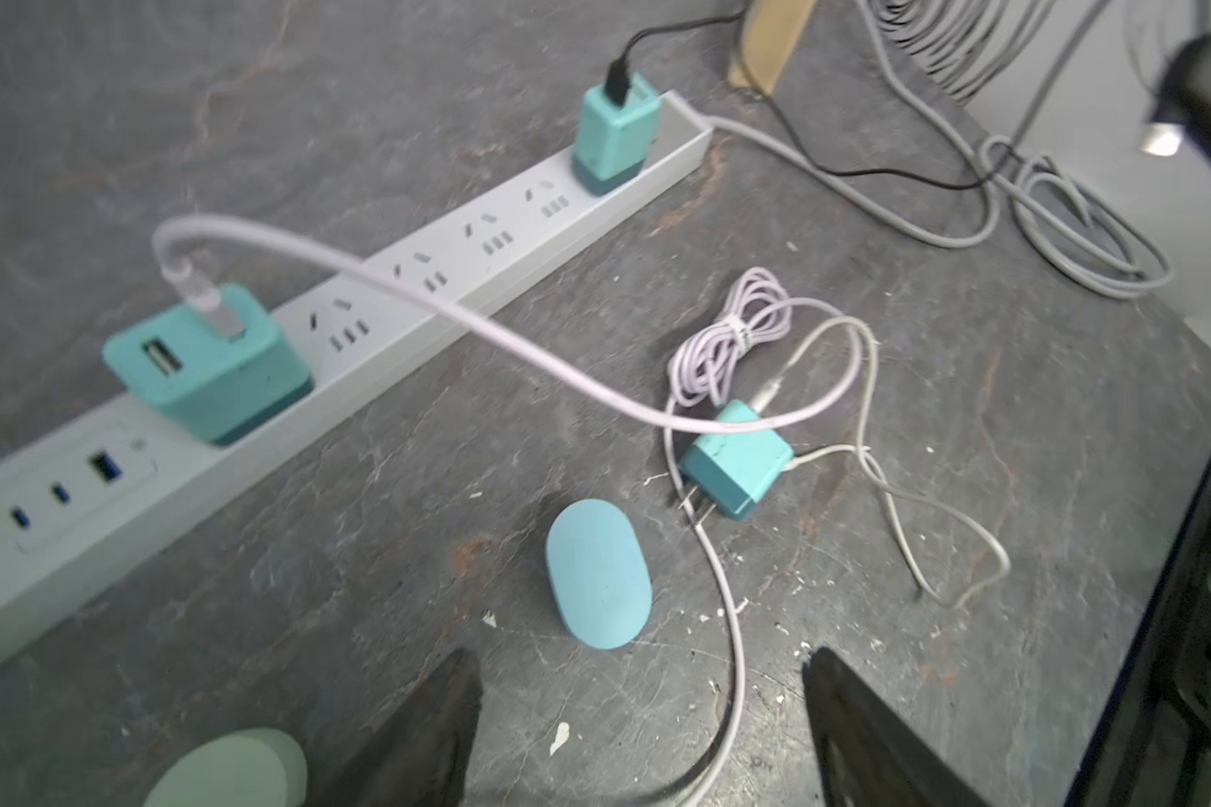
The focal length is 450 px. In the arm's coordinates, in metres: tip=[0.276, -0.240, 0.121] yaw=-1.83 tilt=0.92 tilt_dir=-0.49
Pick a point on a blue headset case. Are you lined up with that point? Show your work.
Blue headset case: at (598, 572)
Spot straight below the gripper: (561, 642)
Gap right in the picture ≈ 0.011 m
Gap up in the picture ≈ 0.026 m
Picture right, in the arm's axes = (cos(yaw), sin(yaw)) = (cos(-1.83), sin(-1.83)) = (-0.256, -0.967)
Picture up, in the arm's axes = (-sin(yaw), cos(yaw)) = (0.967, -0.256)
Move = gap right × picture right + gap up × picture up = 0.011 × (-0.256, -0.967) + 0.026 × (0.967, -0.256) = (0.022, -0.017) m
Target = tip + move = (0.276, -0.240) + (0.022, -0.017) = (0.298, -0.257) m
Distance to move = √(0.022² + (-0.017)²) = 0.028 m
Lined up (within 0.02 m)? 0.028 ≥ 0.02, so no
